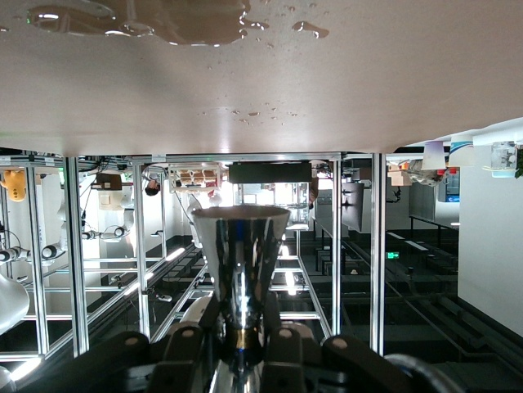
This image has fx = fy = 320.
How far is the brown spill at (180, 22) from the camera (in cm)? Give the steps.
Actual size ≈ 14.4 cm
Opposite edges: (30, 22), (265, 22)
Size in pixels = 265 − 30 = 235 px
Distance from the camera = focal length × actual size ÷ size in pixels = 320 × 14.4 ÷ 235 = 19.6 cm
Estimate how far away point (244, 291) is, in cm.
12.3
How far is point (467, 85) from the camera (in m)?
0.346
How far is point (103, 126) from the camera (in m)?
0.561
